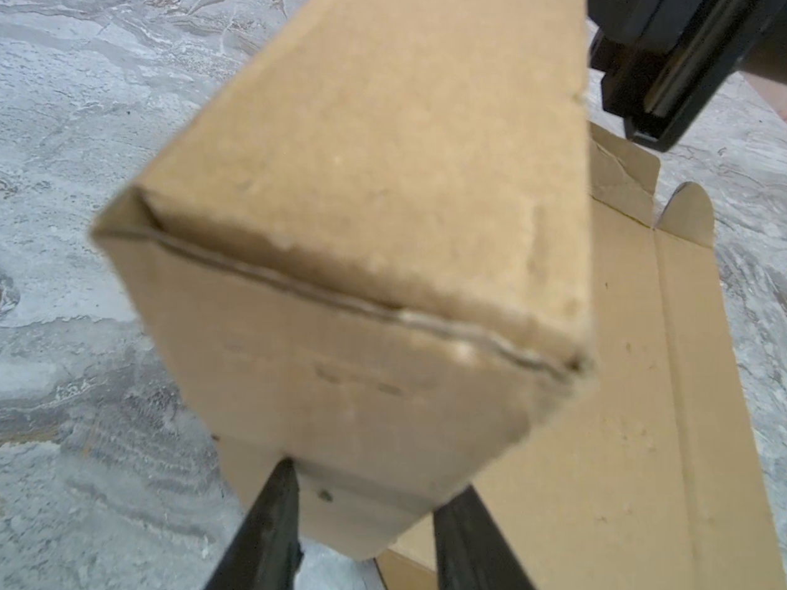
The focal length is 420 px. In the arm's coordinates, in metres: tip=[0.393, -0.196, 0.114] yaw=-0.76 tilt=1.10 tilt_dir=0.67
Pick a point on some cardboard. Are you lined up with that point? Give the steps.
Cardboard: at (399, 225)
Spot straight below the gripper: (296, 518)
Offset right in the image ≈ -0.014 m, ignoring height (the point only appears right of the landing spot because of the viewpoint)
Offset up in the image ≈ 0.016 m
Image right, in the arm's axes = (cos(yaw), sin(yaw)) = (cos(-0.76), sin(-0.76)) = (0.725, -0.689)
Image up, in the arm's axes = (-sin(yaw), cos(yaw)) = (0.689, 0.725)
Move = offset right * image right + offset up * image up = -0.014 * (0.725, -0.689) + 0.016 * (0.689, 0.725) = (0.001, 0.021) m
Goal = tip + move = (0.393, -0.196) + (0.001, 0.021) = (0.394, -0.175) m
Length of the move = sqrt(0.001^2 + 0.021^2) = 0.021 m
Lined up (within 0.02 m)? 0.021 >= 0.02, so no
